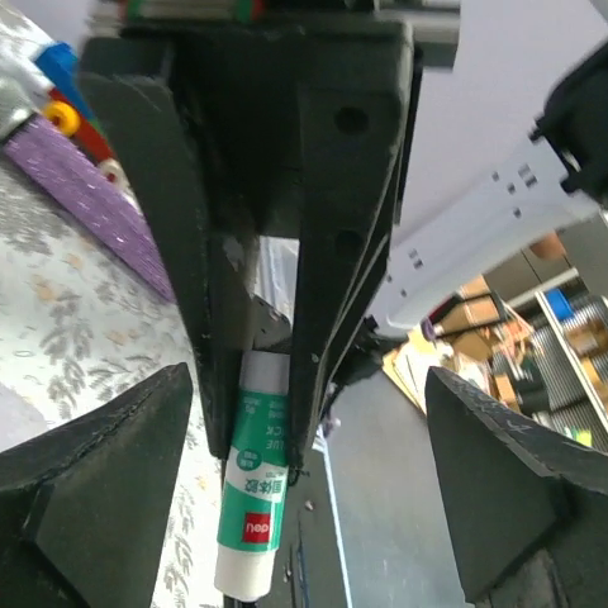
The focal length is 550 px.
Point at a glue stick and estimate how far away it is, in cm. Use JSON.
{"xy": [256, 471], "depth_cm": 16.4}
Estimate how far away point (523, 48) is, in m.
0.66
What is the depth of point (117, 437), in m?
0.10
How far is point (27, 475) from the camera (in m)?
0.07
